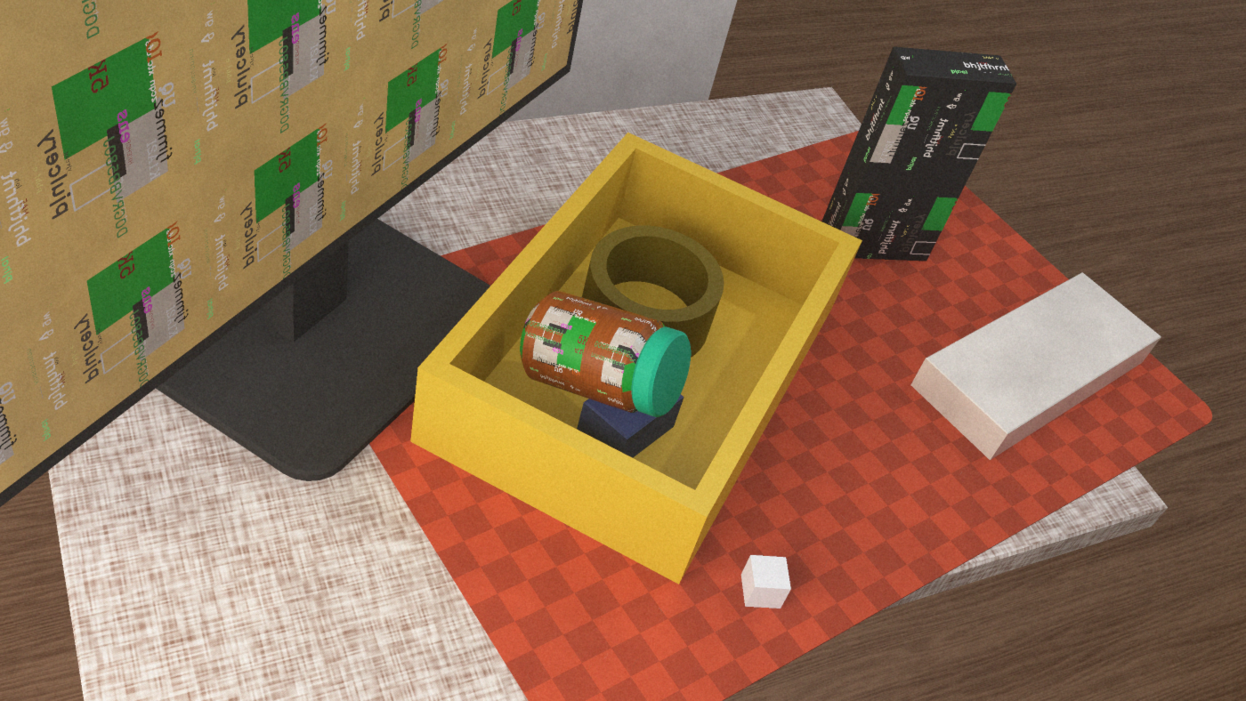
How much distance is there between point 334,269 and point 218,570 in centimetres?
22.0

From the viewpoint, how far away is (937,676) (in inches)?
60.15

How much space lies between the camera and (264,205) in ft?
2.317

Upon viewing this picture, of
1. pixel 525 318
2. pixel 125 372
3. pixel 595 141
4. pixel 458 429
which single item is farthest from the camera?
pixel 595 141

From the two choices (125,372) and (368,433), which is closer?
(125,372)

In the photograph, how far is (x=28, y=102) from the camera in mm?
514

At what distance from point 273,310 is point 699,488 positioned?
0.316 meters

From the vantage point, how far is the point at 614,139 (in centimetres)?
107.8

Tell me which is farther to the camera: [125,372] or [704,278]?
[704,278]

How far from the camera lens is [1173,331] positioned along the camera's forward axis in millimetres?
2067

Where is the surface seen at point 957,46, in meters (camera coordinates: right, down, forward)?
(0.695, -0.632, 2.560)

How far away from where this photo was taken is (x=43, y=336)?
597 millimetres

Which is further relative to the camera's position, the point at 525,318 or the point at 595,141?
the point at 595,141

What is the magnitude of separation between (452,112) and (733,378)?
0.277 metres

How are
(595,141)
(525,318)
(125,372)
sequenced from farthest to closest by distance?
(595,141) → (525,318) → (125,372)

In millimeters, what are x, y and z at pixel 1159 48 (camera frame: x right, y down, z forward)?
(1184, -667, 2718)

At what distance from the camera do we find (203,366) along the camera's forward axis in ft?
2.666

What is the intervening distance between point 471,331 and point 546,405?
0.305 feet

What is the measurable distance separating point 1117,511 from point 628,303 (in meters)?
0.386

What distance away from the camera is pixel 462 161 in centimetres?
102.0

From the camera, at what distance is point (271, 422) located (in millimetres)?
793

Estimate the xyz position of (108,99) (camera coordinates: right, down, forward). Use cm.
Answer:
(-23.1, -11.3, 55.3)

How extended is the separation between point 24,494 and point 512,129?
2.679 ft
